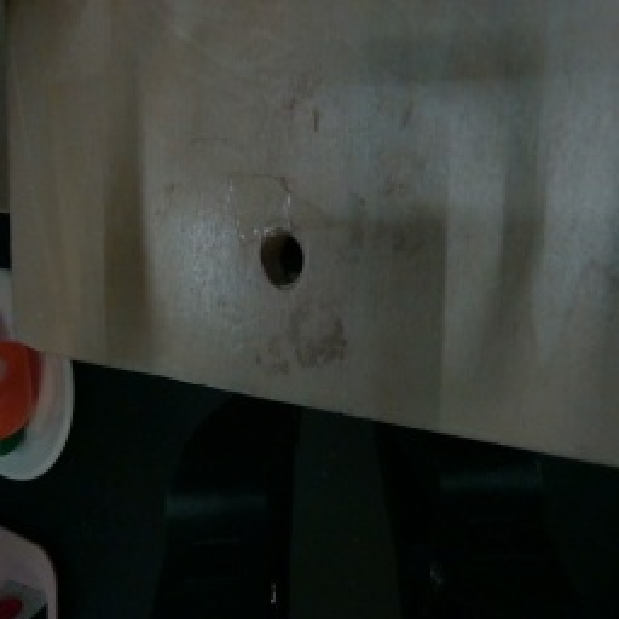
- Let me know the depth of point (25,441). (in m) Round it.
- about 0.23 m
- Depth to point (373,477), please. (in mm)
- about 175 mm
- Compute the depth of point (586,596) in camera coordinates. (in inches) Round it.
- about 6 in
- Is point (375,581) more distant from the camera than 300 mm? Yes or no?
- no
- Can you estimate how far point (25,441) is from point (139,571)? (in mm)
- about 94 mm
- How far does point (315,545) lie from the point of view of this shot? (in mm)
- about 186 mm
